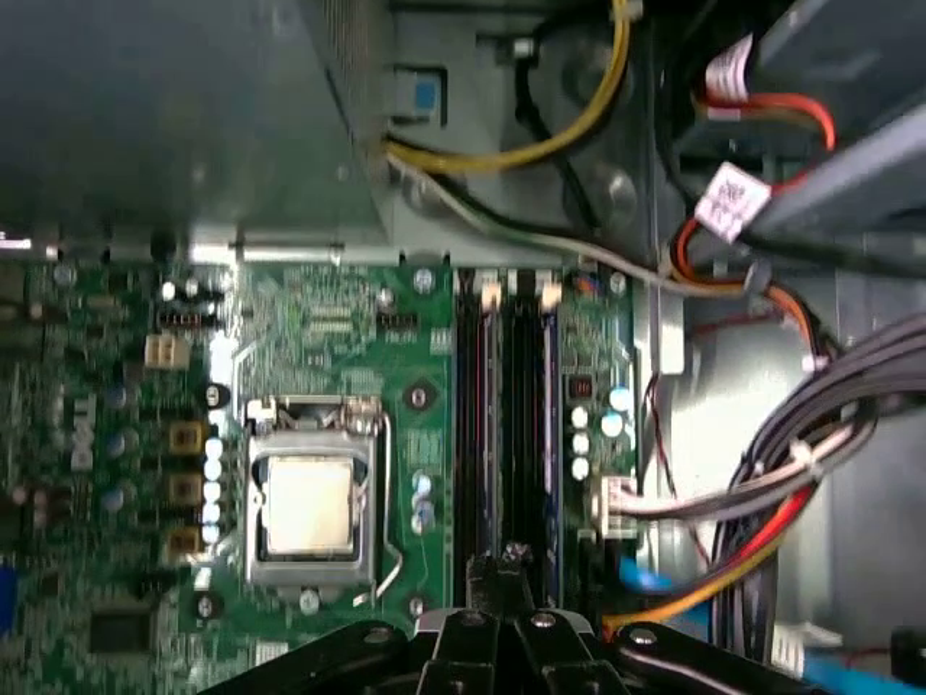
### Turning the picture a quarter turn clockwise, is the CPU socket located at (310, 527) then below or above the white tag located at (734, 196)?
above

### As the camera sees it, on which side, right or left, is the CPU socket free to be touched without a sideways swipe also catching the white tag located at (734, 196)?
left

